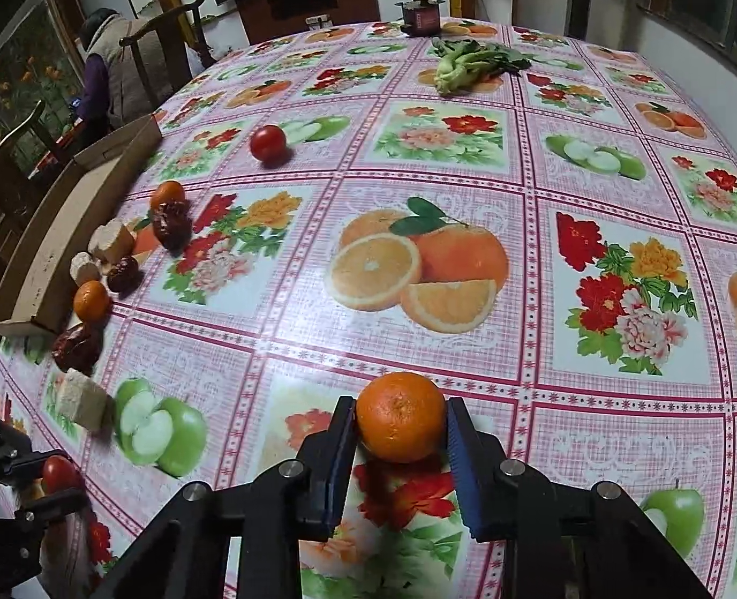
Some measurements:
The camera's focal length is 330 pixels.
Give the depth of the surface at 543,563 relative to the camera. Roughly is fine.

Around 0.04 meters.

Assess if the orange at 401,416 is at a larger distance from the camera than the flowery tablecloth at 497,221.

No.

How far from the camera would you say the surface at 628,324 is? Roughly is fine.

Its depth is about 0.13 meters.

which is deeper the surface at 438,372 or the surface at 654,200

The surface at 654,200 is more distant.

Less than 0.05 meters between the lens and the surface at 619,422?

No.

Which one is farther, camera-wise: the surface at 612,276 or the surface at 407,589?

The surface at 612,276 is further away.

